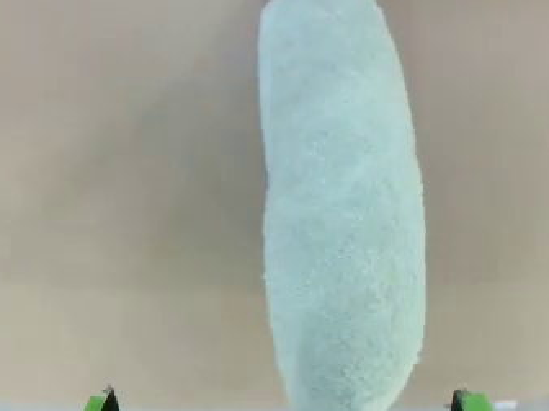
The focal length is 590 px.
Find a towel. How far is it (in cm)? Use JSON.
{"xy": [342, 235], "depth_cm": 21.5}
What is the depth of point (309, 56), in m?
0.276
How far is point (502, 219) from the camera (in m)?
0.346
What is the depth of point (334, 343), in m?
0.185
